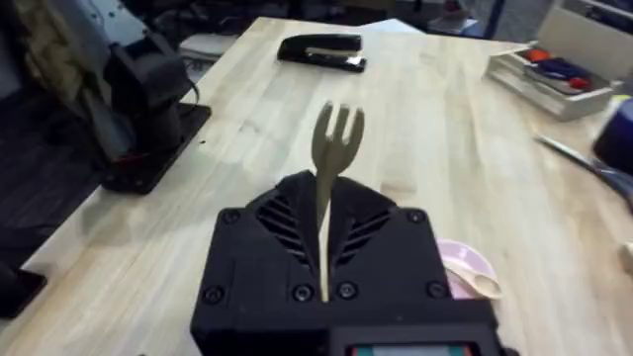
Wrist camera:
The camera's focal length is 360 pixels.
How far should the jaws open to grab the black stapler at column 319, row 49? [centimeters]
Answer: 5.7 centimeters
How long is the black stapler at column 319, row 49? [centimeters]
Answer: 15.1 centimeters
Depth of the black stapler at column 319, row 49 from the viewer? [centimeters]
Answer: 70.3 centimeters
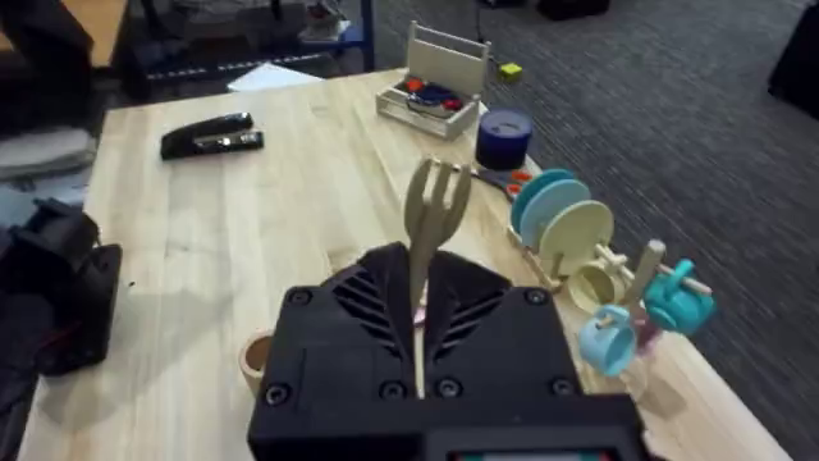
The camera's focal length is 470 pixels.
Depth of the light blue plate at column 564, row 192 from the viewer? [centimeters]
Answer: 62.7 centimeters
